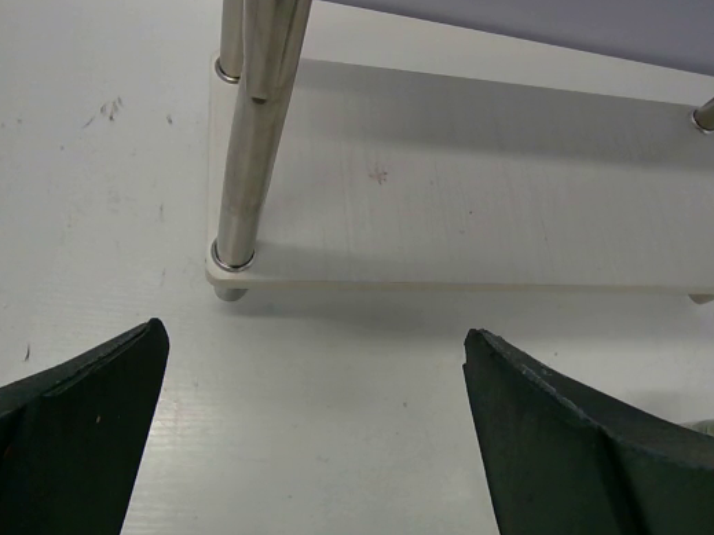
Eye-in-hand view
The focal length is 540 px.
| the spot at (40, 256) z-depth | 389 mm |
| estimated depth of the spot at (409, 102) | 456 mm |
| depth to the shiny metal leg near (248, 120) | 217 mm |
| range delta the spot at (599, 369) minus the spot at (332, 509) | 105 mm |
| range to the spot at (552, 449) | 91 mm |
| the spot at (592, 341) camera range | 492 mm |
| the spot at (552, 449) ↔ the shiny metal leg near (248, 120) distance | 173 mm |
